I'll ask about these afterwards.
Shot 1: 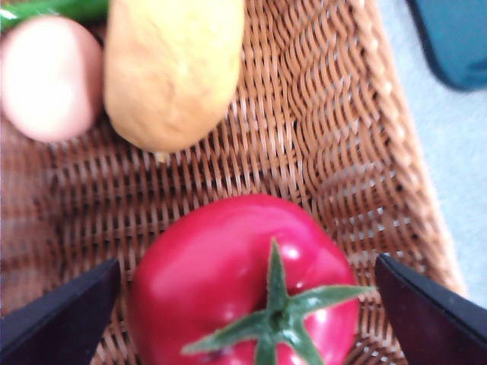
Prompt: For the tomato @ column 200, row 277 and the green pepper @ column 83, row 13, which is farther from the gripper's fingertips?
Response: the green pepper

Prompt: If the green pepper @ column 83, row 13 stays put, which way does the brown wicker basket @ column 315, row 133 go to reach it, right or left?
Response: left

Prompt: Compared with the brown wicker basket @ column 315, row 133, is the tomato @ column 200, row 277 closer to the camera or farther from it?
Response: closer

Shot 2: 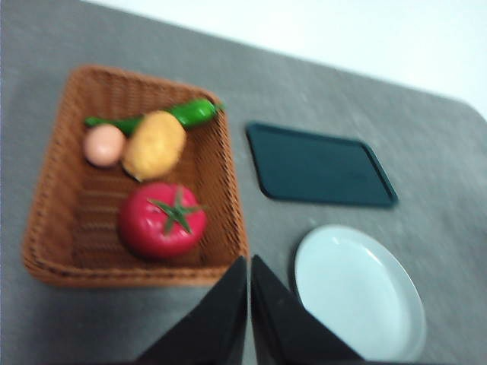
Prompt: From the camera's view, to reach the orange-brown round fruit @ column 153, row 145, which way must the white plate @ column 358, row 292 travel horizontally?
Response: left

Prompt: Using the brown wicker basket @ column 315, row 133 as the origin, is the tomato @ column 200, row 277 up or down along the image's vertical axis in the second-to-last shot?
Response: down

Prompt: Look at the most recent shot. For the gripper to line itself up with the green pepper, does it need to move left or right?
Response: left

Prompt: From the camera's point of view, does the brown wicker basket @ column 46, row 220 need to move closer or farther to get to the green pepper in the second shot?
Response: farther

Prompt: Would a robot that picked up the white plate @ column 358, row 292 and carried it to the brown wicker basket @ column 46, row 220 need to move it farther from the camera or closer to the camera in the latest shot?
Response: closer

